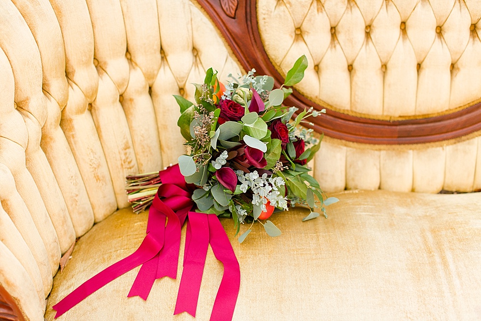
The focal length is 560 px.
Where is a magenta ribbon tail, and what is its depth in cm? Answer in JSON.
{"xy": [193, 263], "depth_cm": 106.8}
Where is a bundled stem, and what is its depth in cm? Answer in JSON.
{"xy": [142, 190], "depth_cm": 123.3}
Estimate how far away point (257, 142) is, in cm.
102.5
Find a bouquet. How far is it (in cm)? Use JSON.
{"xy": [244, 151], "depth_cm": 106.3}
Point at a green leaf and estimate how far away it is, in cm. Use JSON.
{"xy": [186, 122], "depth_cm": 115.7}
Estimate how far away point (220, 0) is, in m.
1.230
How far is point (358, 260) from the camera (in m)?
1.079
